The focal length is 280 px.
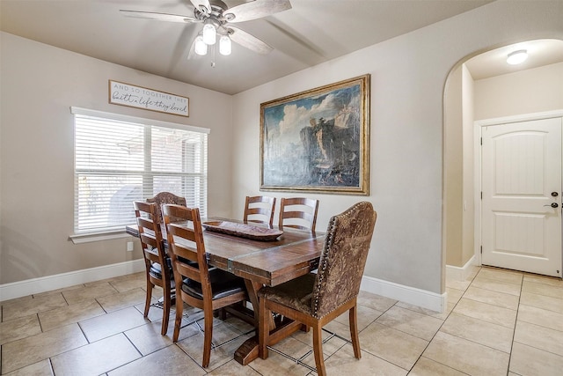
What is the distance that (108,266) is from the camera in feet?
11.3

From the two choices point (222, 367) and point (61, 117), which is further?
point (61, 117)

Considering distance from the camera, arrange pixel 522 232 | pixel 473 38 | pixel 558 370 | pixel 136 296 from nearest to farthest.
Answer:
pixel 558 370
pixel 473 38
pixel 136 296
pixel 522 232

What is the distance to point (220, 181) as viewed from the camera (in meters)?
4.61

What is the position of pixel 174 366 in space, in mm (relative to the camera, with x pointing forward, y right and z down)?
(1771, -686, 1146)

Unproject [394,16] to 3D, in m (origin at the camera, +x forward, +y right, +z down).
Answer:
(2.45, 1.00, -1.52)

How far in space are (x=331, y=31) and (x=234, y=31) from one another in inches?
39.2

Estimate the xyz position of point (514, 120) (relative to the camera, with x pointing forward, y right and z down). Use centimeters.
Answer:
(370, 312, -91)

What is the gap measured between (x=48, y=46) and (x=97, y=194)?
168 centimetres

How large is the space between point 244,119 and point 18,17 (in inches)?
108

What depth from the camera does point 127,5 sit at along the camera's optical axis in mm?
2330

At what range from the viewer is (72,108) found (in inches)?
123

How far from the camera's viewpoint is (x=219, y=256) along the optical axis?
166 cm

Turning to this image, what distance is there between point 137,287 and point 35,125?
205 cm

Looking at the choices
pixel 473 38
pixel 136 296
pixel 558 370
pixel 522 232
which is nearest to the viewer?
pixel 558 370

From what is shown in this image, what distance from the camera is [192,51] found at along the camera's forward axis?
2.62 m

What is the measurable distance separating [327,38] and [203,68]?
5.41 ft

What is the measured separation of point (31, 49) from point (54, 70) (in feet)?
0.80

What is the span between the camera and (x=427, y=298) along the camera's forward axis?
263 centimetres

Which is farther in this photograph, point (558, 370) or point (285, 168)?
point (285, 168)

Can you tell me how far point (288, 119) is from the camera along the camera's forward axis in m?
3.83

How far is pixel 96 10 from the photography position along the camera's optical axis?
2395mm
